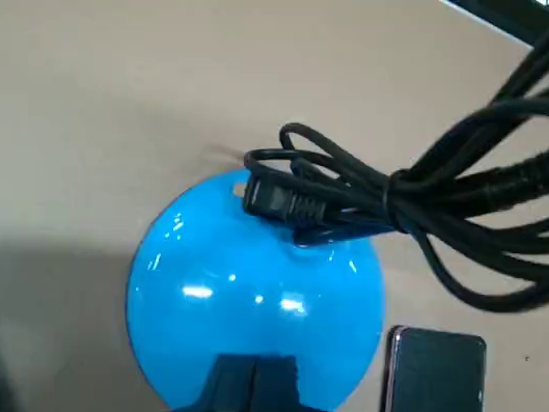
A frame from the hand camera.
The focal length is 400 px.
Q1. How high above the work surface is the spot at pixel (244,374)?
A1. 8 cm

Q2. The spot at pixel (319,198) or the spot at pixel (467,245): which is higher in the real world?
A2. the spot at pixel (467,245)

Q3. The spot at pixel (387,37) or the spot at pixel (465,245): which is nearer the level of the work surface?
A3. the spot at pixel (387,37)

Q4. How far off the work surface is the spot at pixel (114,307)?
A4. 0 cm

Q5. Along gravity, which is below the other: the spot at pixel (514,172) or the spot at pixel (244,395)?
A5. the spot at pixel (244,395)

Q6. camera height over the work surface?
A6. 20 cm

